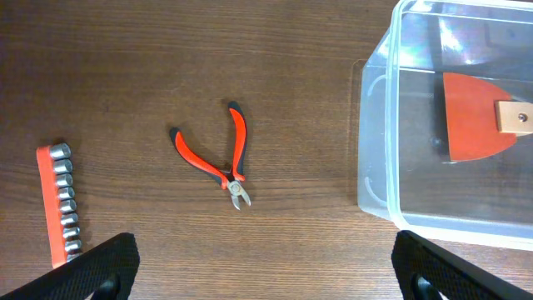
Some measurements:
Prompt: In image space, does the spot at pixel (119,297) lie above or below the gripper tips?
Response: below

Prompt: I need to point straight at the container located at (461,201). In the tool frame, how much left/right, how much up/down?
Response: right: 21 cm / down: 10 cm

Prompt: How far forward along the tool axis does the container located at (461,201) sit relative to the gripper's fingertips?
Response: 16 cm

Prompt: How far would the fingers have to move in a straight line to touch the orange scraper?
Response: 33 cm

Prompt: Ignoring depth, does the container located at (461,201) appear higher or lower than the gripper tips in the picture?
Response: higher

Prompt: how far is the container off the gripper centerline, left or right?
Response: right: 21 cm

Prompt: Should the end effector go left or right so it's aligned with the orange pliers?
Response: left

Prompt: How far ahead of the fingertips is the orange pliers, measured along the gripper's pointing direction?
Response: 16 cm

